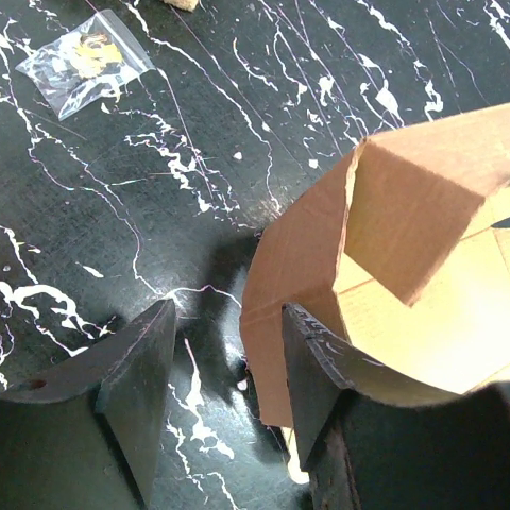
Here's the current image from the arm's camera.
the tiny plastic bag z distance from camera: 8 inches.
the small printed cardboard box at (390, 250) distance from lens: 5 inches.
